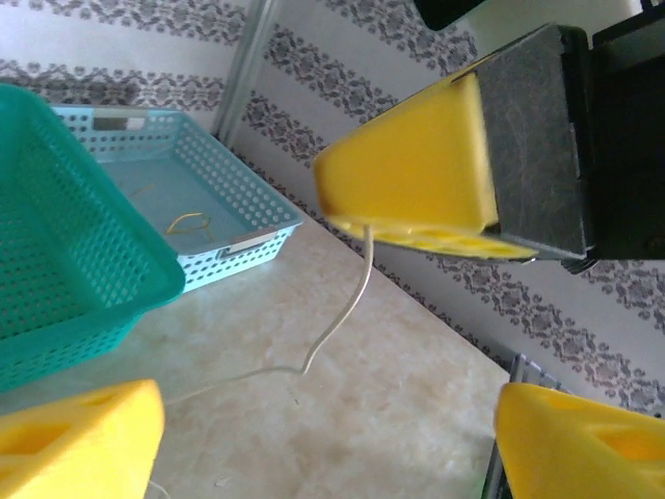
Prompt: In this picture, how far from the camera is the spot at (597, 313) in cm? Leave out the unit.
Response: 62.5

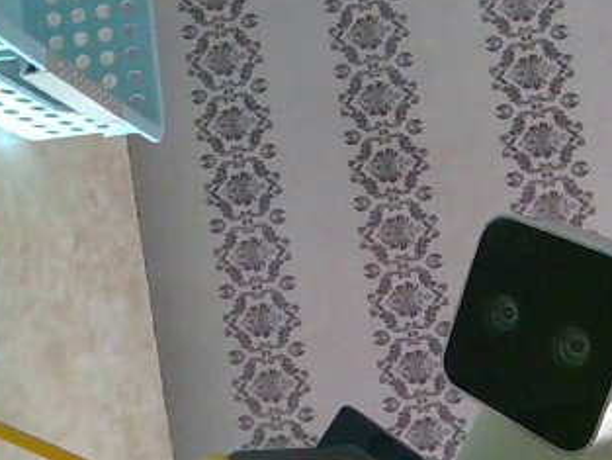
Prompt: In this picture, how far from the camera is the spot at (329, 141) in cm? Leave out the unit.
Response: 69.3

